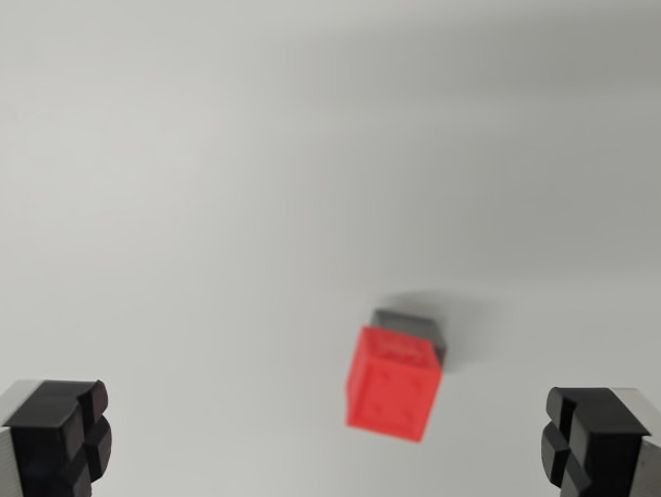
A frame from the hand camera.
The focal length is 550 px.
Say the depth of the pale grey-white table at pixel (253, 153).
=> 431 mm
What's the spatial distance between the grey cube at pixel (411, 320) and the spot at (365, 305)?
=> 41 mm
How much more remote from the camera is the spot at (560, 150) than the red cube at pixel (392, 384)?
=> 60 mm
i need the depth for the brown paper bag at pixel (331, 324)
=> Not in frame
